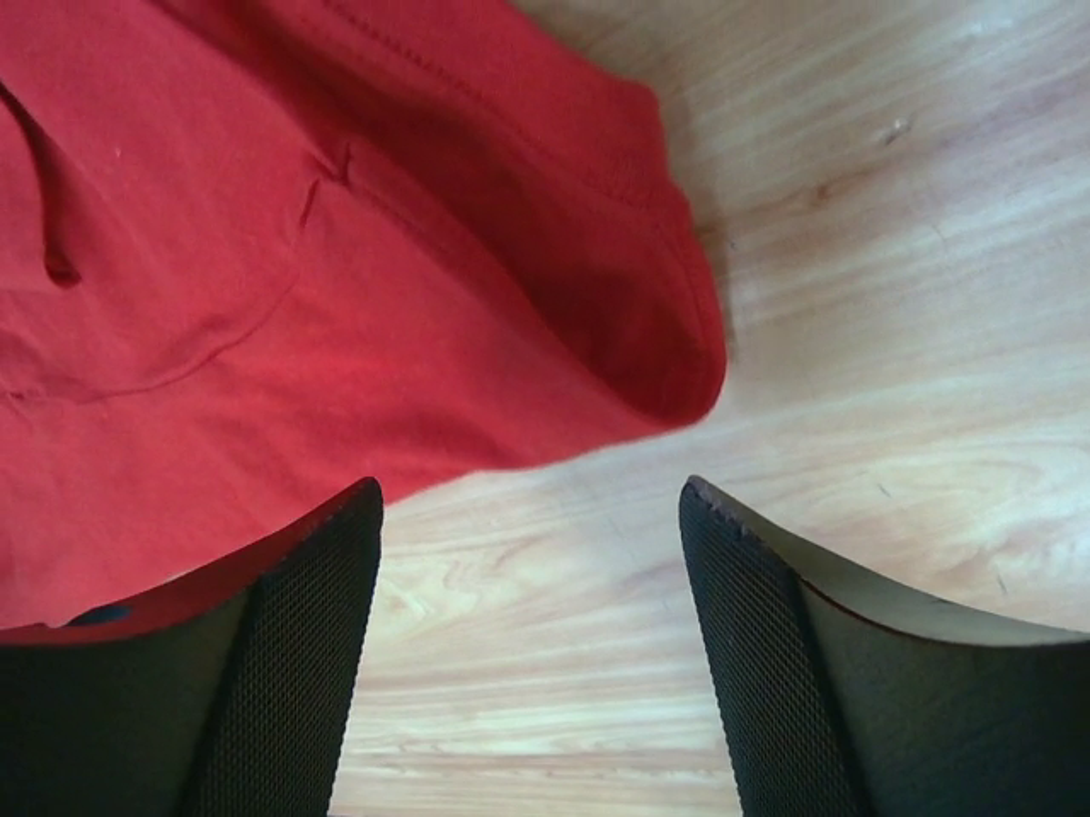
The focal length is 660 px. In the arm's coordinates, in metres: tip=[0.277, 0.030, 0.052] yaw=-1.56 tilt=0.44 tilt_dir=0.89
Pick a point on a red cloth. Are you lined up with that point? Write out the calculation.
Red cloth: at (327, 242)
Where the gripper would land: (570, 427)
Gap right in the picture ≈ -0.065 m
Gap up in the picture ≈ 0.042 m
Picture right, in the arm's axes = (cos(yaw), sin(yaw)) = (cos(-1.56), sin(-1.56)) = (0.011, -1.000)
Picture up, in the arm's axes = (-sin(yaw), cos(yaw)) = (1.000, 0.011)
Move = gap right × picture right + gap up × picture up = -0.065 × (0.011, -1.000) + 0.042 × (1.000, 0.011) = (0.041, 0.065) m
Goal = tip + move = (0.277, 0.030) + (0.041, 0.065) = (0.318, 0.095) m
Distance to move = √(0.041² + 0.065²) = 0.077 m
Lined up (within 0.02 m)? 0.077 ≥ 0.02, so no
